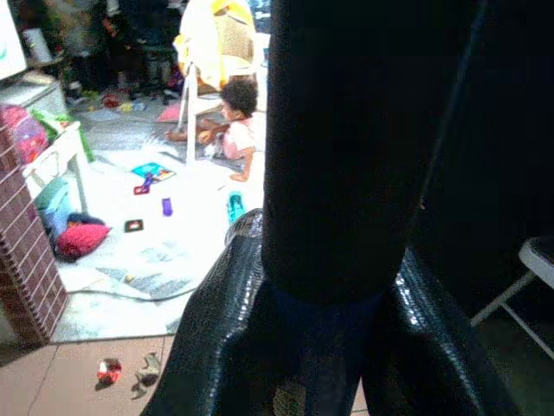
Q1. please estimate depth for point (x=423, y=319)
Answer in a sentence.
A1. The camera is 5.7 cm from point (x=423, y=319).

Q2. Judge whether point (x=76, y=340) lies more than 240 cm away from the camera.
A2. Nope

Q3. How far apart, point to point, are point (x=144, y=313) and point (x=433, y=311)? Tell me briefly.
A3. Around 114.3 cm.

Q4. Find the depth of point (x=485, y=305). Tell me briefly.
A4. 105.0 cm, roughly.

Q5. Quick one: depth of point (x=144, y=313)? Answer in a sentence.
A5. I'd say 106.9 cm.

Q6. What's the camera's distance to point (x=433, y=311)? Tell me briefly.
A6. Approximately 5.8 cm.

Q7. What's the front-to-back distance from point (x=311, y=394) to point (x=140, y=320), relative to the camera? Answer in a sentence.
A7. It's 97.8 cm deeper.

